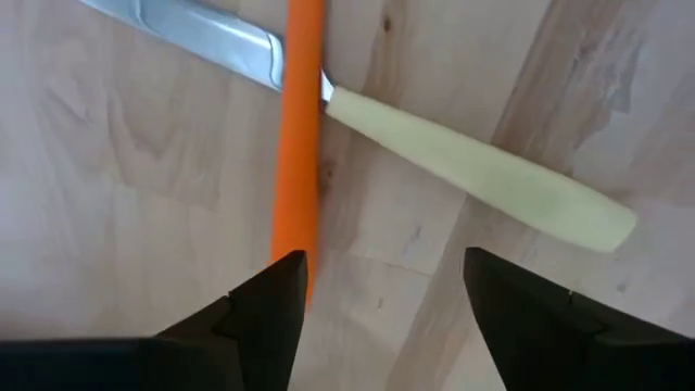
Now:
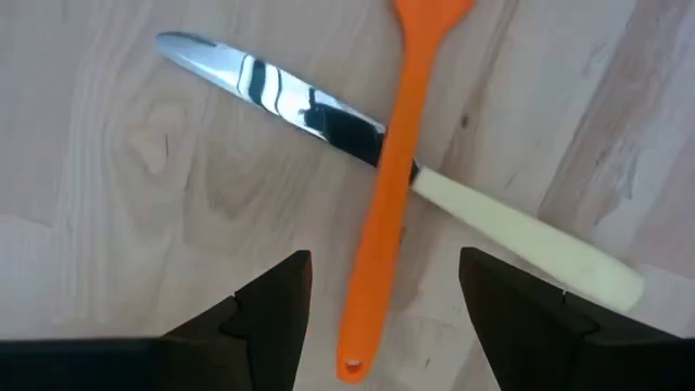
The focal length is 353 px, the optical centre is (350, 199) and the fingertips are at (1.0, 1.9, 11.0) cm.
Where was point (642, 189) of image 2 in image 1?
[644, 98]
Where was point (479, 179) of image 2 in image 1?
[413, 97]
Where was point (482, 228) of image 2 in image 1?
[422, 162]
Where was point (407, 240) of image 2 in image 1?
[338, 173]
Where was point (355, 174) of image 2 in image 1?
[268, 102]
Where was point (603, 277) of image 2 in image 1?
[583, 218]
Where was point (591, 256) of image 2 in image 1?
[568, 194]
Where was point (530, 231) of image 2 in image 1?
[486, 165]
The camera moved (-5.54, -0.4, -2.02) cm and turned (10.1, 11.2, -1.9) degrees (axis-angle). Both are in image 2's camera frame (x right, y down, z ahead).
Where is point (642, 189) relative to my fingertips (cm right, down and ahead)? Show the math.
Same point in image 1: (644, 98)
Lens distortion: small
Without the rotation = (644, 98) rotated by (-10.1, -11.2, 1.9) degrees = (538, 178)
Shift in x = 538 − 642 = -104 px
Pixels from centre = 538 − 350 = 188 px
Depth = (focal length × move right − pixels from centre × move ahead) / shift = (353 × (-5.54) − 188 × (-2.02)) / (-104) = (-1955.62 − (-379.76)) / (-104) = -1575.86 / (-104) = 15.2 cm
Right of the camera ≈ 12.8 cm
Down from the camera ≈ -0.4 cm
Offset = (right, down, depth) − fingertips = (12.8, -0.4, 15.2) − (1.0, 1.9, 11.0) = (11.8, -2.3, 4.2) cm
Between the fingers? no
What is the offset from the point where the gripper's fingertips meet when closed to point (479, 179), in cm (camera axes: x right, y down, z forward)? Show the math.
Same point in image 1: (413, 97)
Lens distortion: small
Without the rotation = (413, 97) rotated by (-10.1, -11.2, 1.9) degrees = (344, 164)
Shift in x = 344 − 479 = -135 px
Pixels from centre = 344 − 350 = -6 px
Depth = (focal length × move right − pixels from centre × move ahead) / shift = (353 × (-5.54) − (-6) × (-2.02)) / (-135) = (-1955.62 − 12.12) / (-135) = -1967.74 / (-135) = 14.6 cm
Right of the camera = (x − centre x) × depth / focal length = (479 − 350) × 14.6 / 353 = 5.3 cm
Down from the camera = (y − centre y) × depth / focal length = (179 − 199) × 14.6 / 353 = -0.8 cm
Offset = (right, down, depth) − fingertips = (5.3, -0.8, 14.6) − (1.0, 1.9, 11.0) = (4.3, -2.7, 3.6) cm
Between the fingers? no
